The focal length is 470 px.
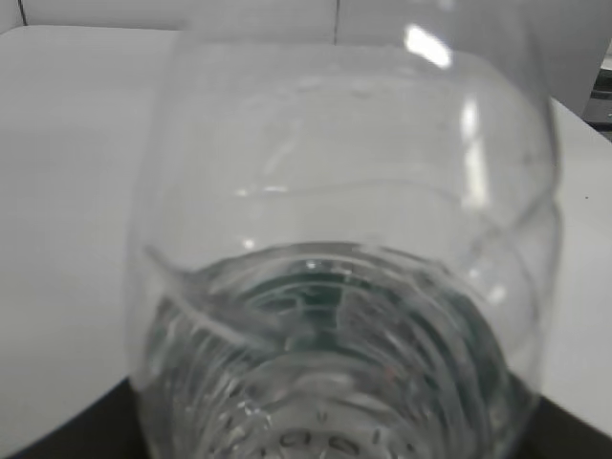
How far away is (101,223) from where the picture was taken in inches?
10.12

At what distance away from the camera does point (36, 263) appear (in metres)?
0.229

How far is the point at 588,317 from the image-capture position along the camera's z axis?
215 mm

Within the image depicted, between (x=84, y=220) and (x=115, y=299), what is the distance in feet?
0.223

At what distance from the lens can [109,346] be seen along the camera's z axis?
0.625 feet

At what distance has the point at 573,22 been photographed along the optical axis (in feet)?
1.744

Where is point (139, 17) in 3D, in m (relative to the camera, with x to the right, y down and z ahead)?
(-0.203, -0.238, 0.576)

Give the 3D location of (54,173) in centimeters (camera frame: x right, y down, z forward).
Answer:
(-15.7, -2.5, 29.7)

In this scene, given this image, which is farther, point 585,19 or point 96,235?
point 585,19

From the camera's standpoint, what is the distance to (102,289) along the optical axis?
216 millimetres

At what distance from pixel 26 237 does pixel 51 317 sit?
0.214ft

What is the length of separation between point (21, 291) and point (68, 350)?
1.85 inches

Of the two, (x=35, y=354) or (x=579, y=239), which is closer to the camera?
(x=35, y=354)

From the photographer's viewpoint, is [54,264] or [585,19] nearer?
[54,264]

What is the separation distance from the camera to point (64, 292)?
21.4 cm

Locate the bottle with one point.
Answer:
(344, 287)

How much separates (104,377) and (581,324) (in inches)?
7.96

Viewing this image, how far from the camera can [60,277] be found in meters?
0.221
